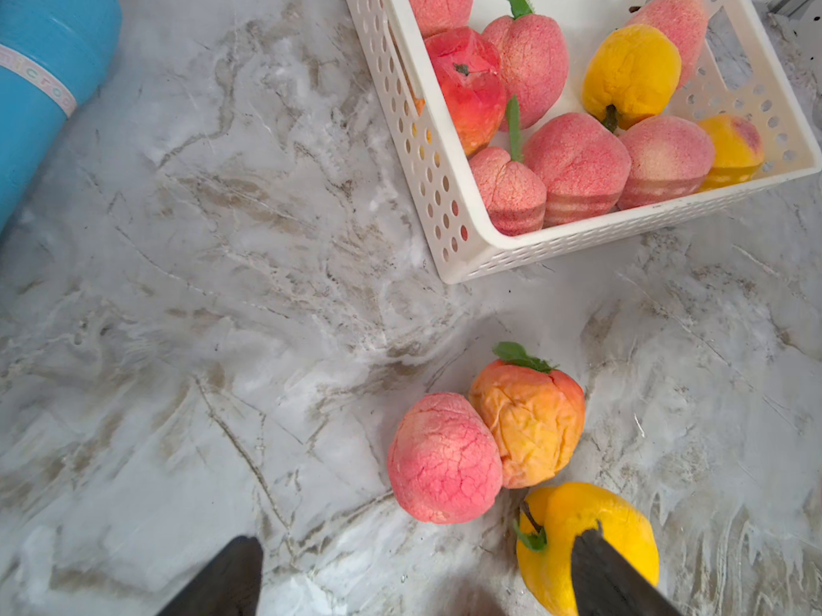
Operator: What's the hand-relative offset to the blue cylinder near [53, 17]?
Robot: 17.3 centimeters left, 12.7 centimeters up and 17.0 centimeters forward
Operator: what sideways move puts the gripper in line with the round pink-blushed peach near [527, 39]?
Robot: 7.3 centimeters right
Operator: Sideways, where's the speckled pink peach near [445, 463] compared to the fingertips?
Robot: 1.3 centimeters right
Operator: What is the depth gap between the gripper fingertips and the speckled pink peach near [445, 463], along the approach direction only?
Robot: approximately 7.8 centimeters
Operator: How far back from the lens is the round pink-blushed peach near [527, 39]?
Robot: approximately 26.2 centimeters
